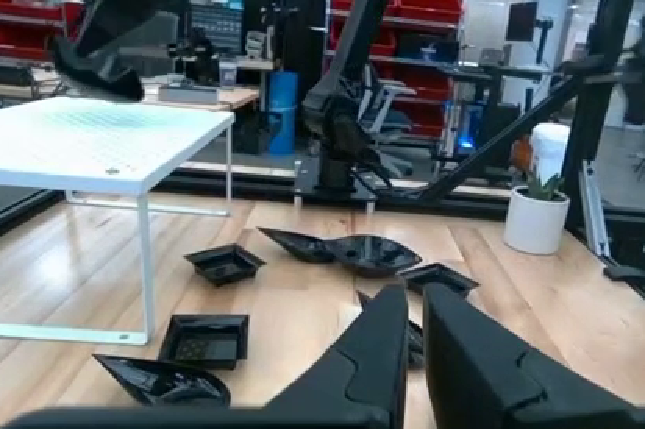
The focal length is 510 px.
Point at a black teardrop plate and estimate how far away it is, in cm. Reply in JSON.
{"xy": [160, 382], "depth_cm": 32.4}
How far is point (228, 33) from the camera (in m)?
3.320
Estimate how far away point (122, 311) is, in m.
0.438
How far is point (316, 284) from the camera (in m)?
0.525
